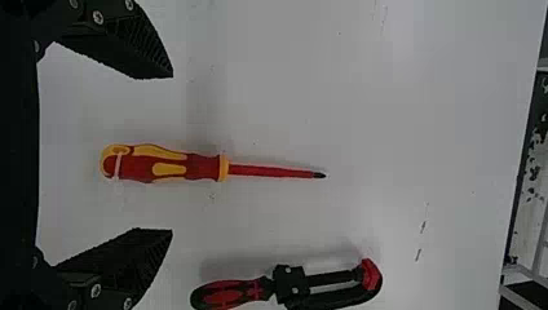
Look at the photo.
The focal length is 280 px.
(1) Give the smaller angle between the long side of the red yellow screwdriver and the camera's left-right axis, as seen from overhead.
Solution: ~4 deg
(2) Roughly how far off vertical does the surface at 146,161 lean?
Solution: ~71 deg
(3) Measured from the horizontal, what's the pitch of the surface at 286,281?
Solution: ~70 deg
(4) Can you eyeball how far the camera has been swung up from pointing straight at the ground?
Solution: ~18 deg
